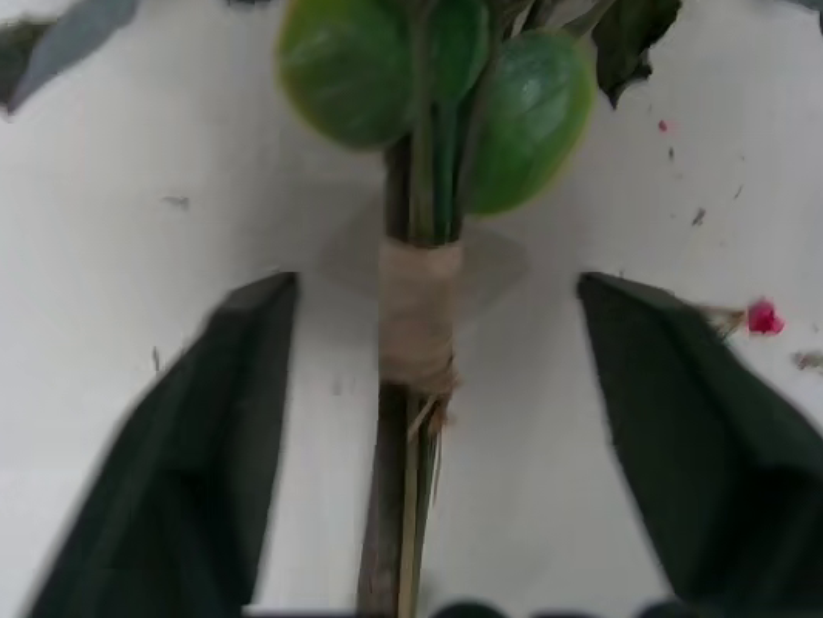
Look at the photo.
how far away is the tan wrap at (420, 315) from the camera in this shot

about 9 cm

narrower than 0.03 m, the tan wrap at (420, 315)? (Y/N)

Y

